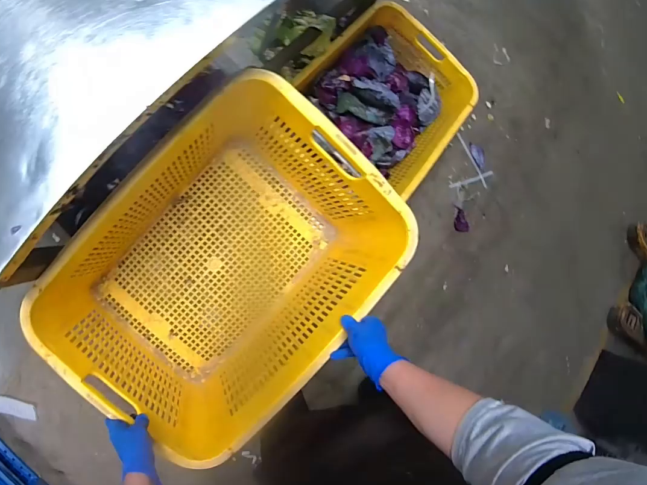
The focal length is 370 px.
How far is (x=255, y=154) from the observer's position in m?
0.862

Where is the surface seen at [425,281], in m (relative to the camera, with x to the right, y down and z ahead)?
(0.421, 0.162, 1.493)

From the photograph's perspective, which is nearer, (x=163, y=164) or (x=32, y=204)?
(x=32, y=204)

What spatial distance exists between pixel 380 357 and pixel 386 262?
7.99 inches

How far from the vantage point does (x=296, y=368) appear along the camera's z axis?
2.047 feet

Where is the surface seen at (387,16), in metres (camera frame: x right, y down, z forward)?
(0.246, -0.750, 1.078)

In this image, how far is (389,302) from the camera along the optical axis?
4.765ft

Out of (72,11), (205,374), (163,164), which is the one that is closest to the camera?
(72,11)

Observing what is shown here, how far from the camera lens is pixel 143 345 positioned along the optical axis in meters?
0.775

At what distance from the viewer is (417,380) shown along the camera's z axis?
1.448 feet

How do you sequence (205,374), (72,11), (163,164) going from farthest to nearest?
(205,374) → (163,164) → (72,11)

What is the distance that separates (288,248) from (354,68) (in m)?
0.715

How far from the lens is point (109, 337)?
674 millimetres

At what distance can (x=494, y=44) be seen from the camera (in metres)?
1.687

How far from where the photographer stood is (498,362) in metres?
1.715

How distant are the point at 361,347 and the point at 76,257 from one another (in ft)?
1.532

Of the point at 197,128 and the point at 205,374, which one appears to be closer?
the point at 197,128

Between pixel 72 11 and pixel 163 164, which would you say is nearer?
pixel 72 11

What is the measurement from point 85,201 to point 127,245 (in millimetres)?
140

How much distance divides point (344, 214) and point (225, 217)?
0.271 meters

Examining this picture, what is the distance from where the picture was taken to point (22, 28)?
305 mm

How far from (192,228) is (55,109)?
49.8 centimetres

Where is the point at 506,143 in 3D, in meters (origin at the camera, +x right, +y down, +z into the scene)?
(0.972, -0.485, 1.721)
